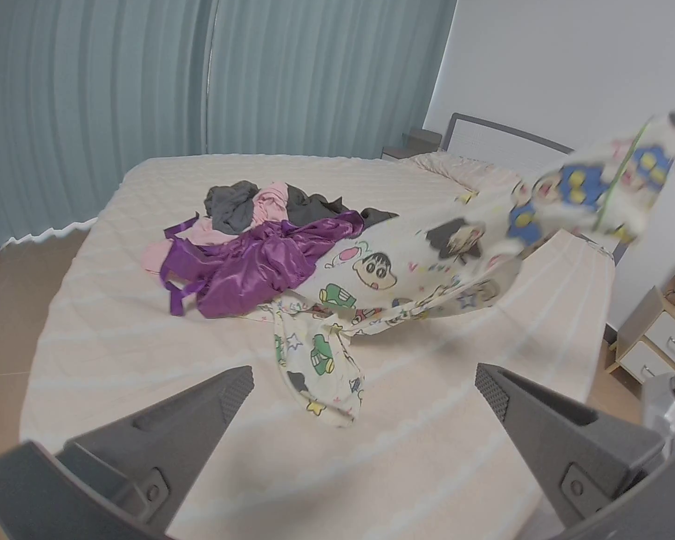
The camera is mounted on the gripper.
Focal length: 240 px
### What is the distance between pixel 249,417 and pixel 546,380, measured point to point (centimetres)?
Approximately 43cm

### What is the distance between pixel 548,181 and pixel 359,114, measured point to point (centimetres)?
Approximately 170cm

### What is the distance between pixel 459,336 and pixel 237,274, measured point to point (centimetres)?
Approximately 35cm

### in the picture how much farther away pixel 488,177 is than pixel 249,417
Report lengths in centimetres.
Approximately 94cm

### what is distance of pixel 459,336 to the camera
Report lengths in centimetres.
Approximately 36cm

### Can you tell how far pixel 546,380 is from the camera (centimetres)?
Approximately 28cm

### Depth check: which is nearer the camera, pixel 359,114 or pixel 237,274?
Pixel 237,274

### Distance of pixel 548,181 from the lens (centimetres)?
Approximately 16cm

